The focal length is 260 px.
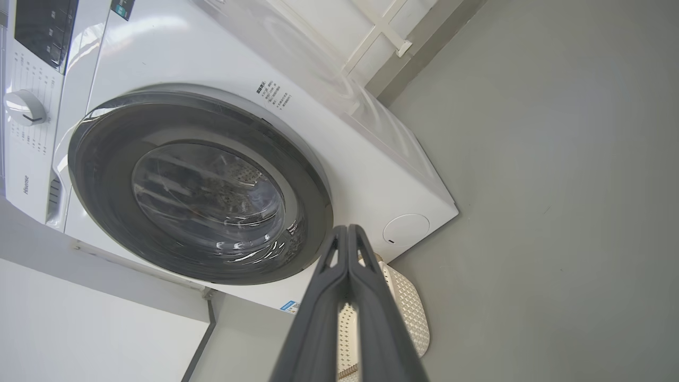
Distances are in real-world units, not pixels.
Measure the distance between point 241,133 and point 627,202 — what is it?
21.61 inches

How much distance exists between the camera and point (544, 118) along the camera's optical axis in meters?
0.510

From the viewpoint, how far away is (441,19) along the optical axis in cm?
93.5

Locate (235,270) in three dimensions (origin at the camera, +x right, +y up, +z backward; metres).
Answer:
(-0.228, -0.181, -0.582)

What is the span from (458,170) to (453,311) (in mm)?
322

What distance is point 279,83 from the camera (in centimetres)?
35.8

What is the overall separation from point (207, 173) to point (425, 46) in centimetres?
88.6

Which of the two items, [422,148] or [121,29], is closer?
[121,29]

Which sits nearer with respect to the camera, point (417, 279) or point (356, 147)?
point (356, 147)

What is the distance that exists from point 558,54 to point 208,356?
6.402 feet

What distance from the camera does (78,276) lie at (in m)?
1.399

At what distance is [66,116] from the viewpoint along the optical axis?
0.374 metres

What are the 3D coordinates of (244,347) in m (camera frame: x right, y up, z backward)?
(-0.403, -0.691, -1.127)

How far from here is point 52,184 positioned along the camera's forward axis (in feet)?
1.480

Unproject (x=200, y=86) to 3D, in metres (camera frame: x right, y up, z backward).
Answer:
(-0.187, 0.141, -0.355)

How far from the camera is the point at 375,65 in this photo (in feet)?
3.653

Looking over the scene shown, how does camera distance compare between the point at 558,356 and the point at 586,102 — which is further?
the point at 586,102

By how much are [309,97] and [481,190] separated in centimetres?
40.9

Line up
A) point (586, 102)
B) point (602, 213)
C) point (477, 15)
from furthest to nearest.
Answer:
1. point (477, 15)
2. point (586, 102)
3. point (602, 213)

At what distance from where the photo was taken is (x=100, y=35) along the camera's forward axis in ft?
1.010

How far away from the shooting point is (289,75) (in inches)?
14.48

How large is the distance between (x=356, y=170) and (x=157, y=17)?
33.5 centimetres

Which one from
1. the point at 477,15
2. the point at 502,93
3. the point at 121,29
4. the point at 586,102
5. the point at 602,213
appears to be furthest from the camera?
the point at 477,15
